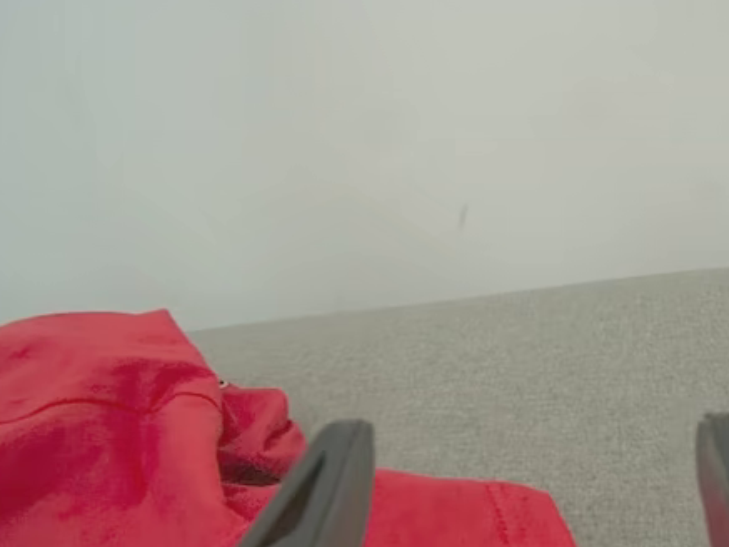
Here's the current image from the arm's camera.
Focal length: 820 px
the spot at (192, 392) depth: 12.3 inches
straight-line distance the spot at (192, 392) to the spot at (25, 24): 18.6 inches
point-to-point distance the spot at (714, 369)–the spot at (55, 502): 9.7 inches
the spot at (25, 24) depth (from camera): 27.3 inches
